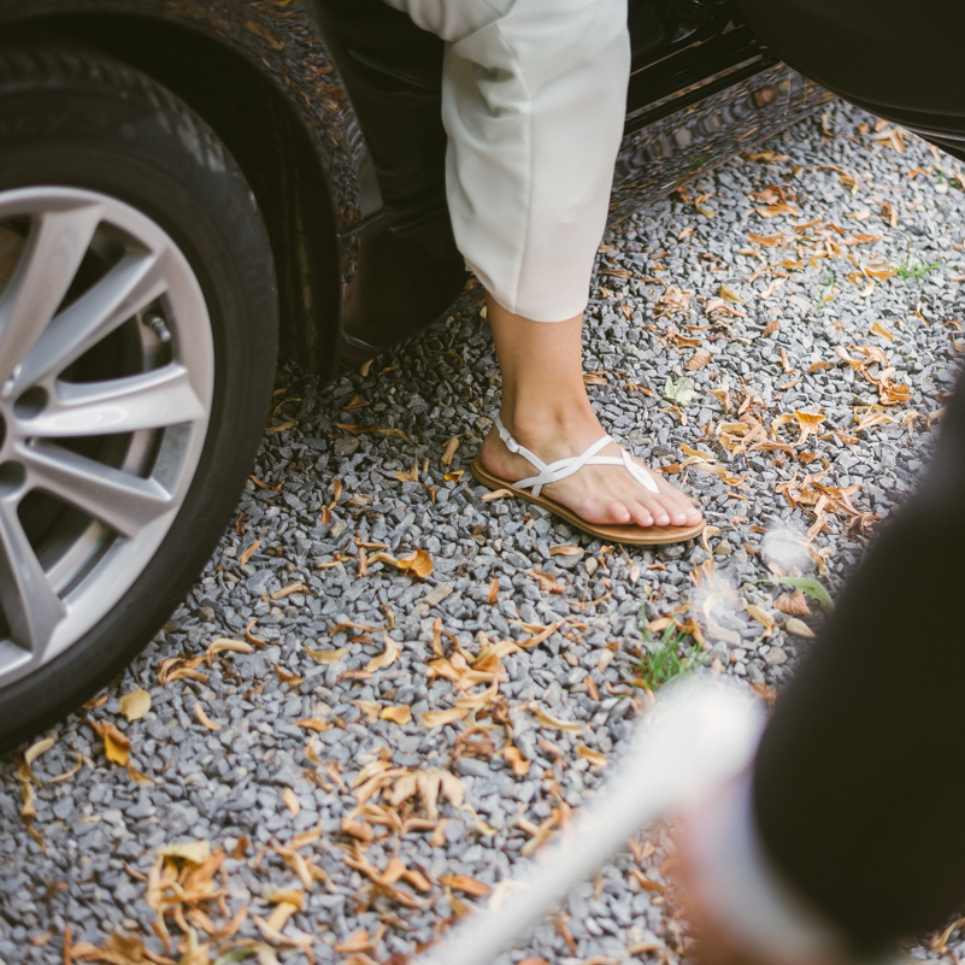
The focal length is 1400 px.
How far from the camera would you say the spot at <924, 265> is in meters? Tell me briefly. Somewhere near 1.85 m.
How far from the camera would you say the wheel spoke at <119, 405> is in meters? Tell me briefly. Somewhere near 1.05 m.
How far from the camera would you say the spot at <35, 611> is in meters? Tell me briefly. Somewhere near 1.04 m.
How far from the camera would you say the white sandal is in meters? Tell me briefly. Somewhere near 1.37 m.
